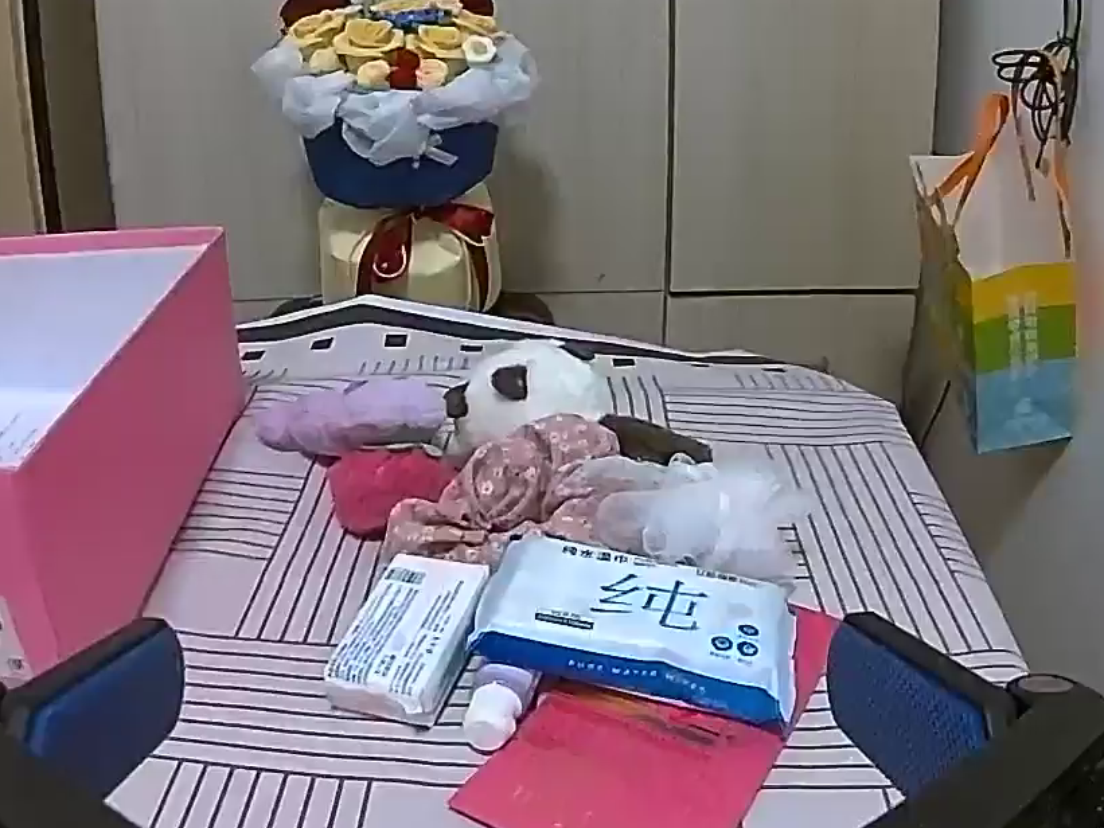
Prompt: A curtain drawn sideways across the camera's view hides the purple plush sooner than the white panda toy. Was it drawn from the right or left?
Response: left

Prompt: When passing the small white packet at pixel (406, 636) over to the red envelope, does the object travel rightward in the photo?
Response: yes

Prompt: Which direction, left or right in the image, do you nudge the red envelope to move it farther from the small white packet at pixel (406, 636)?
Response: right

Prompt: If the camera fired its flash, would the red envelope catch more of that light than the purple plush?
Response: yes

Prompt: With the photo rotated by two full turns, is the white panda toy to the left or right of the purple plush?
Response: right

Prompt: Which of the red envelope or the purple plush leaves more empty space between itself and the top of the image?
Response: the red envelope

